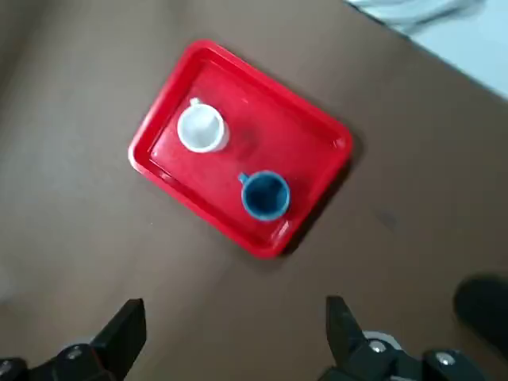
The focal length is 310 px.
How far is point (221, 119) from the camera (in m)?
0.495
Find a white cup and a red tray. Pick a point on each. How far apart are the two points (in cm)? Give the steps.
White cup: pixel (201, 130), depth ≈ 50.8 cm
Red tray: pixel (313, 131), depth ≈ 53.4 cm
Difference in the image plane ≈ 19.1 cm
Depth difference = 53.4 - 50.8 = 2.6 cm
Straight-line distance = sqrt(difference in the image plane^2 + depth difference^2) = sqrt(19.1^2 + 2.6^2) = 19.3 cm
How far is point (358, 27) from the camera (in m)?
0.515
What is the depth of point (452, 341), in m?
0.518
